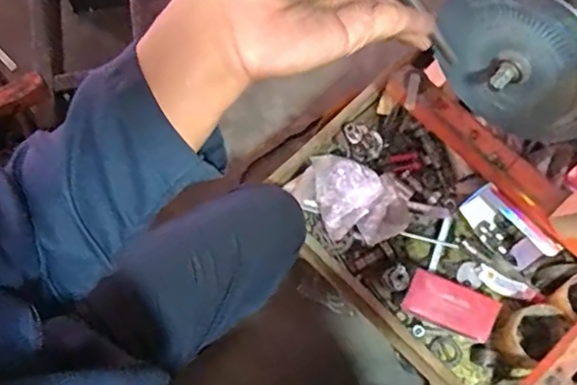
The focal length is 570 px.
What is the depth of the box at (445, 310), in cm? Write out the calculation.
Edges: (408, 288), (494, 324)
Physical size ≈ 13.5 cm
Size in pixels = sqrt((494 - 408)^2 + (324 - 288)^2) = 93 px
Depth = focal length * physical size / size in pixels = 570 * 13.5 / 93 = 82.7 cm
